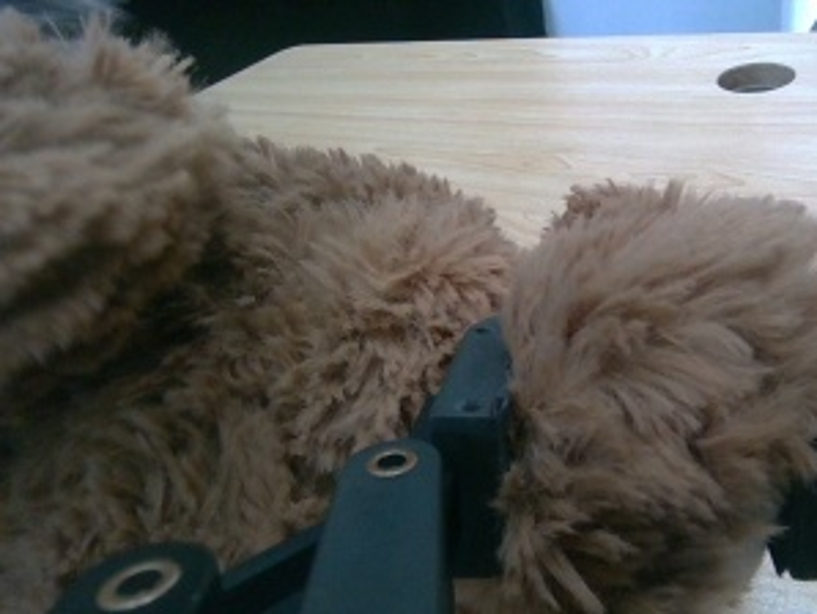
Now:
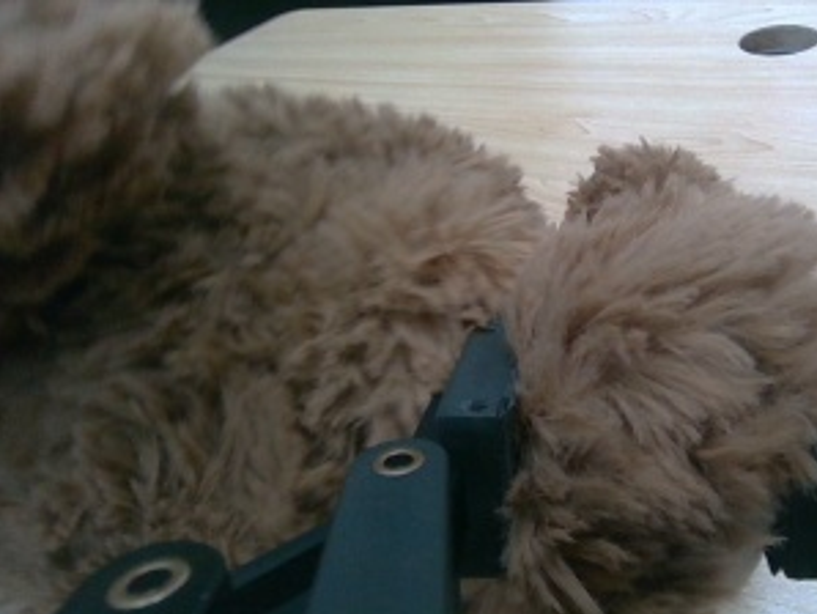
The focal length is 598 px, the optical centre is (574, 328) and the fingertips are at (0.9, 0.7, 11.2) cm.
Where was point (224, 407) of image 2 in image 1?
[221, 440]
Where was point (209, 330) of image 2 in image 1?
[208, 366]
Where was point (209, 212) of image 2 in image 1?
[209, 259]
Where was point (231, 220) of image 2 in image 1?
[228, 264]
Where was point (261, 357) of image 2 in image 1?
[254, 392]
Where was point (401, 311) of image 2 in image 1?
[375, 329]
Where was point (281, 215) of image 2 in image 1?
[271, 256]
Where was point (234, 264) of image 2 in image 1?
[231, 304]
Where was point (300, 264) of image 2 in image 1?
[289, 299]
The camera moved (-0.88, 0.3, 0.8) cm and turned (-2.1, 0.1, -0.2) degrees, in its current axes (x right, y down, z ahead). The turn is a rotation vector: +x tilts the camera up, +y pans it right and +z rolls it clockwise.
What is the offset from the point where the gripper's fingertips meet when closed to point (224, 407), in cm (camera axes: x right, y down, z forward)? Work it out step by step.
In image 1: (221, 440)
Lens distortion: small
With the camera's turn undone = (221, 440) rotated by (2.1, -0.1, 0.2) degrees = (221, 416)
Disparity in y = 416 - 407 = 9 px, too small to triangulate
Depth ≈ 9.3 cm
Right of the camera = (x - centre x) × depth / focal length = (224 - 574) × 9.3 / 598 = -5.4 cm
Down from the camera = (y - centre y) × depth / focal length = (407 - 328) × 9.3 / 598 = 1.2 cm
From the fingertips = (right, down, depth) - fingertips = (-5.4, 1.2, 9.3) - (0.9, 0.7, 11.2) = (-6.3, 0.5, -1.9) cm
Between the fingers? no
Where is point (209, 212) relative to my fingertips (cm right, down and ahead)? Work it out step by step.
In image 1: (209, 259)
Lens distortion: small
With the camera's turn undone = (209, 259) rotated by (2.1, -0.1, 0.2) degrees = (206, 235)
Disparity in y = 235 - 212 = 23 px
Pixels from centre = 235 - 328 = -93 px
Depth = (focal length × move down - pixels from centre × move ahead) / disparity = (598 × 0.3 - (-93) × 0.8) / 23 = (179.4 - (-74.4)) / 23 = 253.8 / 23 = 11.0 cm
Right of the camera = (x - centre x) × depth / focal length = (209 - 574) × 11.0 / 598 = -6.7 cm
Down from the camera = (y - centre y) × depth / focal length = (212 - 328) × 11.0 / 598 = -2.1 cm
From the fingertips = (right, down, depth) - fingertips = (-6.7, -2.1, 11.0) - (0.9, 0.7, 11.2) = (-7.6, -2.8, -0.2) cm
Between the fingers? no
